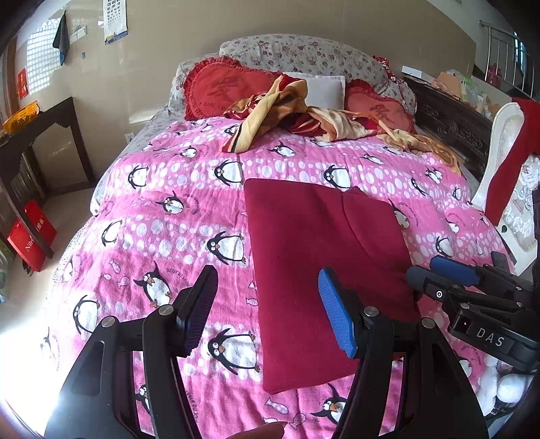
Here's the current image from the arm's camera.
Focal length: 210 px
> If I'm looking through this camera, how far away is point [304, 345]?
0.148m, roughly.
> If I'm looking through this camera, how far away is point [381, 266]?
0.201m, roughly.
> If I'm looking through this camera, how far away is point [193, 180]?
0.342m, roughly.
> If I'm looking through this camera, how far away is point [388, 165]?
0.364m, roughly.
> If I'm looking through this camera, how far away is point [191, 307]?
0.079m, roughly.
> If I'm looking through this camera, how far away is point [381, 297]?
0.174m, roughly.
